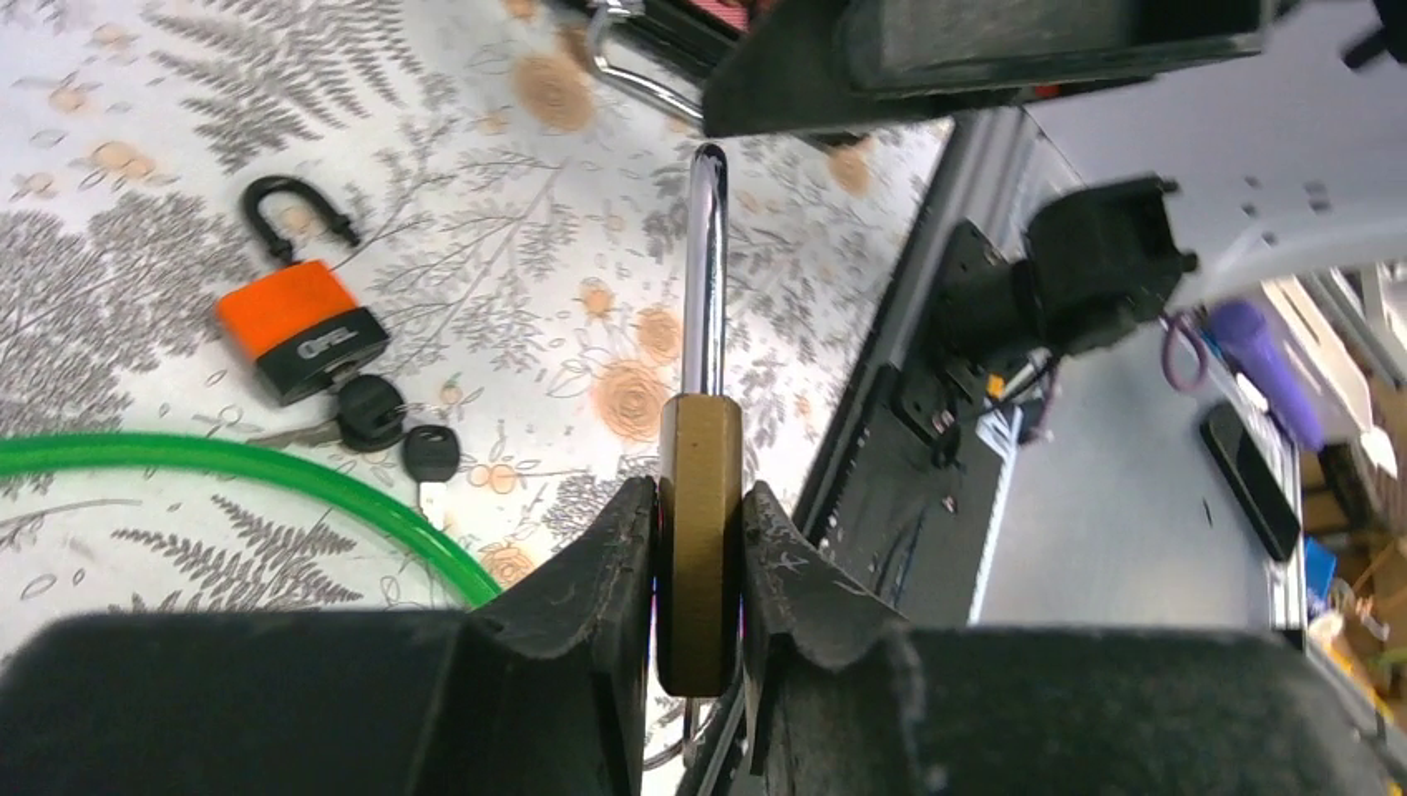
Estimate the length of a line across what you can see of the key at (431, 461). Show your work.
True size ≈ 3.9 cm
Edge pixels: (431, 427), (431, 524)
Size in pixels = 524 - 427 = 97 px
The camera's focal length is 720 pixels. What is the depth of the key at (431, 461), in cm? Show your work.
Distance = focal length · true size / size in pixels = 720 · 3.9 / 97 = 28.9 cm
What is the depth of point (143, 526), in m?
0.235
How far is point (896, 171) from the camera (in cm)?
53.7
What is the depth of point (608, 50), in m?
0.408
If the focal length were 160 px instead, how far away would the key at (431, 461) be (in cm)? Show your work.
Distance = focal length · true size / size in pixels = 160 · 3.9 / 97 = 6.4 cm
